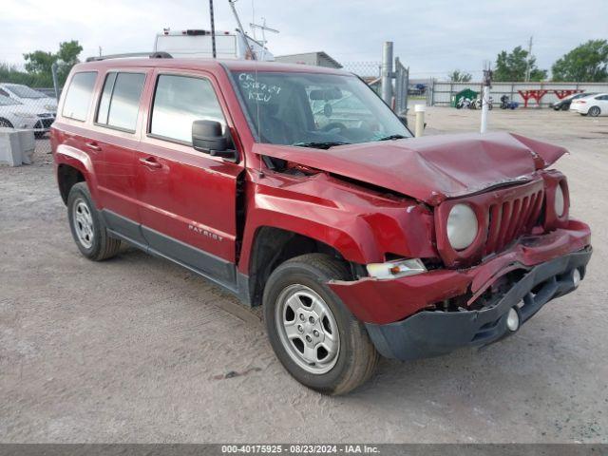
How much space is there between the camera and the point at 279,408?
117 inches

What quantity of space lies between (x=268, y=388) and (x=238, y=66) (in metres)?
2.24

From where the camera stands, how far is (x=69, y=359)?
11.5ft

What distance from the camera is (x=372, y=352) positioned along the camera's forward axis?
2.85 metres

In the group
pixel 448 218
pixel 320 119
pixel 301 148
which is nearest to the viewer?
pixel 448 218

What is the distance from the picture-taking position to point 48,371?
3.34 meters

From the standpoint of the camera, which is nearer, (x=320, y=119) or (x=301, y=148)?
(x=301, y=148)

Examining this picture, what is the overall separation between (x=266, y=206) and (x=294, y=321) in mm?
703

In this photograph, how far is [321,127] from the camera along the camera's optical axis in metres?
3.81

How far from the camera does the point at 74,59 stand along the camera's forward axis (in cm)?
4619

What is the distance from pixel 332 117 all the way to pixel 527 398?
2.30 metres

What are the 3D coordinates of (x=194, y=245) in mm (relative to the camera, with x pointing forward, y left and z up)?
(3848, 798, -128)

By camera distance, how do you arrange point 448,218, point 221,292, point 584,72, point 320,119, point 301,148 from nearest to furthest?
point 448,218 → point 301,148 → point 320,119 → point 221,292 → point 584,72

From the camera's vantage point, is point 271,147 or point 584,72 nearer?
point 271,147

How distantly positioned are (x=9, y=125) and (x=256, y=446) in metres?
14.1

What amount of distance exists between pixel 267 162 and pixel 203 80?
3.15 feet

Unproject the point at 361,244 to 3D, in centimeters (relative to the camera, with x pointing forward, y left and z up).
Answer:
(261, -28, -8)

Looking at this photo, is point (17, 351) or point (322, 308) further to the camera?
point (17, 351)

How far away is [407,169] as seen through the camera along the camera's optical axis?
275 centimetres

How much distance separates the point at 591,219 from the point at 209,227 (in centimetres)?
528

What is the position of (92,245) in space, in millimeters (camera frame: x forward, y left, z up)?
(5297, 2116, -176)

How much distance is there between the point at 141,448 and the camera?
2652mm

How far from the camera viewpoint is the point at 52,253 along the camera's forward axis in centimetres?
571
